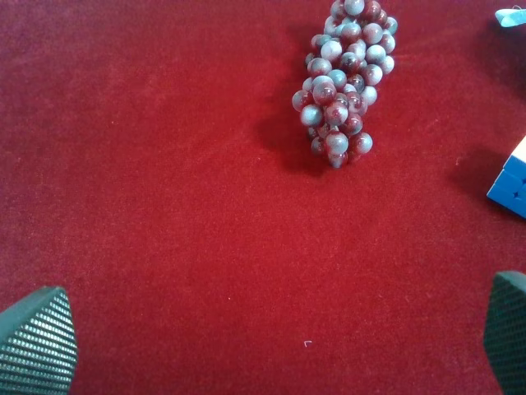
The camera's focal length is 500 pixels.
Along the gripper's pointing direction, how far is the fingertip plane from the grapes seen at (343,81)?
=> 31.3 cm
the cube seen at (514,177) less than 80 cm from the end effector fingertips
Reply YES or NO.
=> YES
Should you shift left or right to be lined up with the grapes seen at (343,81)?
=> right
